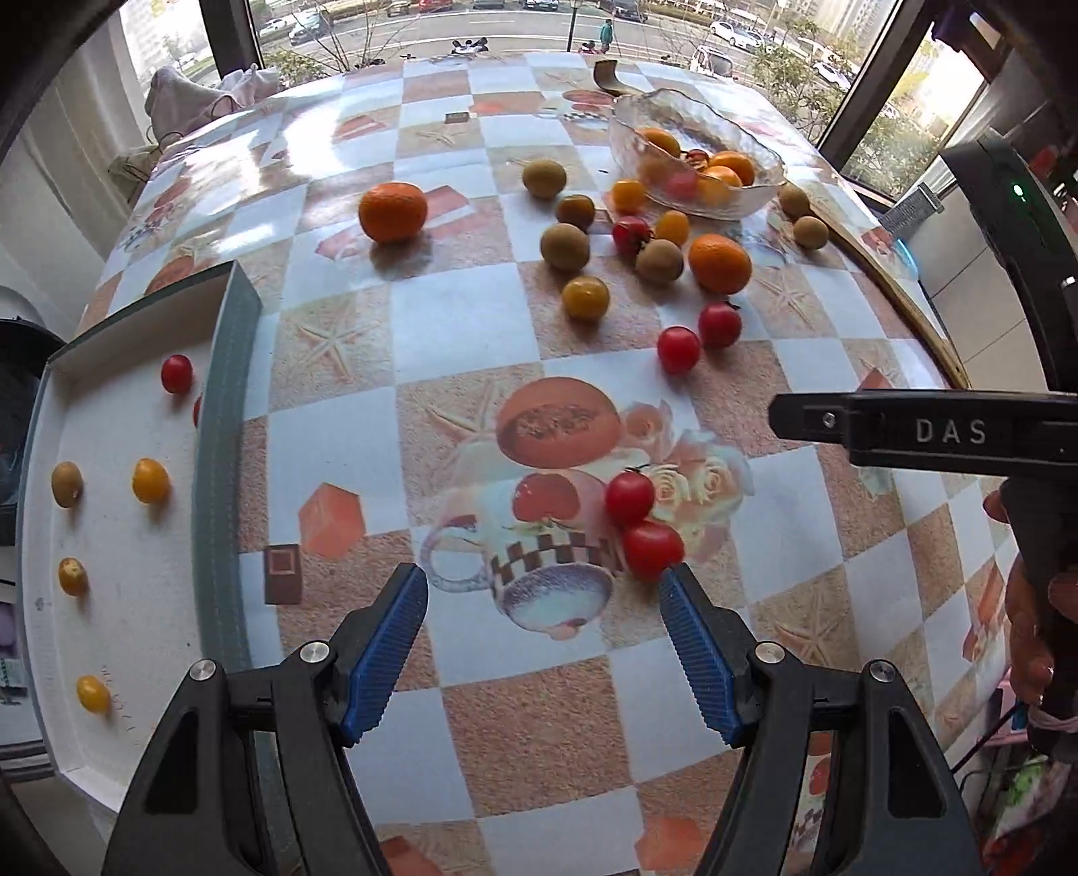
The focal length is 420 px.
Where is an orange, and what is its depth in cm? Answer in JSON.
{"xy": [391, 208], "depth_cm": 17.7}
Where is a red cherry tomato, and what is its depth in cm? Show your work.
Pixel: (653, 546)
Edge pixels: (628, 565), (673, 529)
Size in the image = √((673 − 628)² + (565 − 529)²) = 58 px
Real size ≈ 2.1 cm
Distance = focal length × real size / size in the image = 420 × 2.1 / 58 = 15.2 cm
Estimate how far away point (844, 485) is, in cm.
18.1
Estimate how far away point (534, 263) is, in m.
0.20
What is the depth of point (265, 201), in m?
0.21
